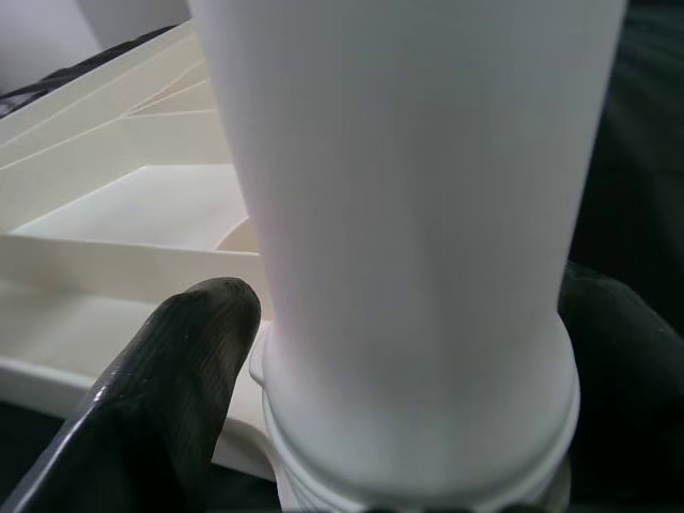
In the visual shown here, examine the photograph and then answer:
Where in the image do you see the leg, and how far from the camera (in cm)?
(417, 246), 5.2 cm

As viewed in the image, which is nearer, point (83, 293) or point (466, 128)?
point (466, 128)

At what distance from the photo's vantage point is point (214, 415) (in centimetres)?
6.6

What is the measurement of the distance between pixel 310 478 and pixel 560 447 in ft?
0.120

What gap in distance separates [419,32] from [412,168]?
1.3cm

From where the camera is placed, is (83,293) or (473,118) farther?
(83,293)

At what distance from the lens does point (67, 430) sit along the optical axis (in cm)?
5.6

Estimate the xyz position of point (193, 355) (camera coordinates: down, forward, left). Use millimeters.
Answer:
(16, 66, 23)

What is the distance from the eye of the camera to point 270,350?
0.071m

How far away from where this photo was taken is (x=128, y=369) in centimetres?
6.1

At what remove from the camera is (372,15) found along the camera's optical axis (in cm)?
4.3

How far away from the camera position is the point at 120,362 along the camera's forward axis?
0.062 metres

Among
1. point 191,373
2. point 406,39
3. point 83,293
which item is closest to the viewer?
point 406,39

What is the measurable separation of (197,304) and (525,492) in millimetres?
58

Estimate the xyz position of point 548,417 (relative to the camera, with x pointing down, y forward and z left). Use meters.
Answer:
(0.024, 0.062, -0.030)

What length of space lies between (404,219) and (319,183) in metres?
0.011

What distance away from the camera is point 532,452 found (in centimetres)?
6.0

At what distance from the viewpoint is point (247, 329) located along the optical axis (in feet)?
0.278
